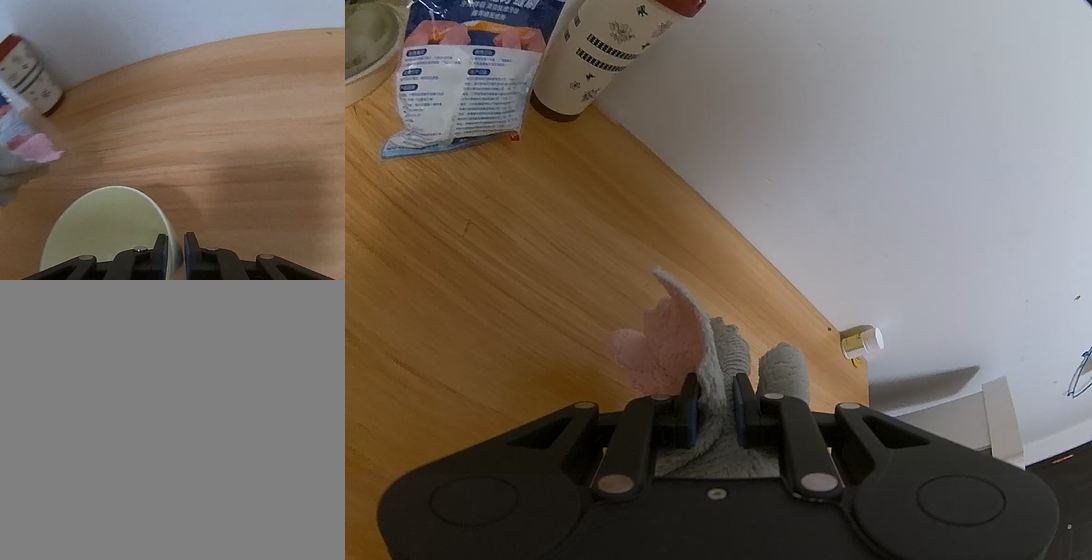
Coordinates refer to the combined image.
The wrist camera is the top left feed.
The red lid located at column 4, row 51 is at a depth of 34.3 cm.
The distance from the camera to the wooden table located at column 247, row 152 is 20.9 cm.
Of the two, the point at column 169, row 65 and the pale yellow-green bowl located at column 107, row 221, the one nearest the camera is the pale yellow-green bowl located at column 107, row 221.
The range from the camera to the point at column 337, row 171 is 16.2 cm.
The point at column 259, row 67 appears at a camera distance of 27.0 cm.
Between the wooden table located at column 247, row 152 and the pale yellow-green bowl located at column 107, row 221, the distance is 12.9 cm.
